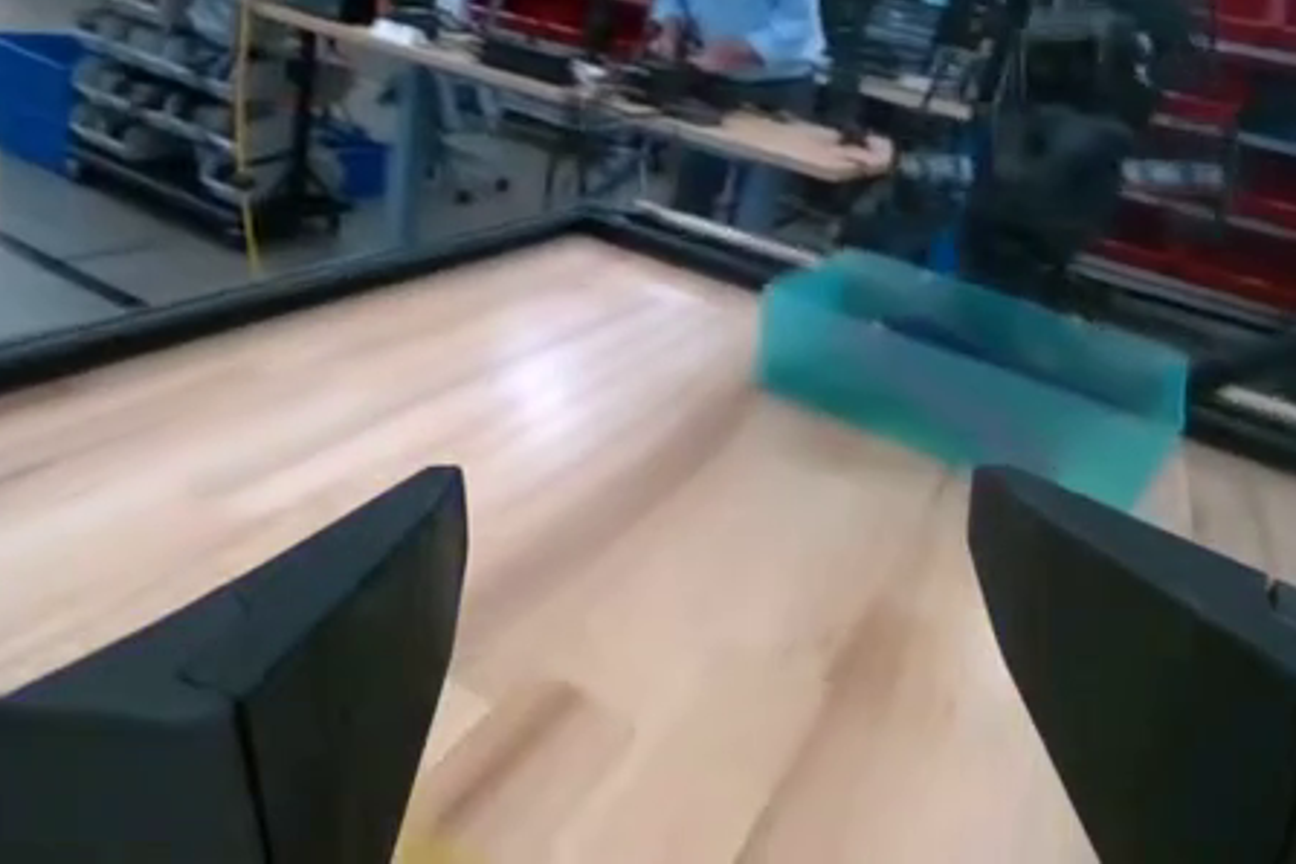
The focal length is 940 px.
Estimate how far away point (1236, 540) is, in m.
0.570
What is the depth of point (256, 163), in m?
3.089
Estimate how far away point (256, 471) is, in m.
0.430
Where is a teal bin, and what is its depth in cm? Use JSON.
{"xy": [998, 384], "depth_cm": 53.3}
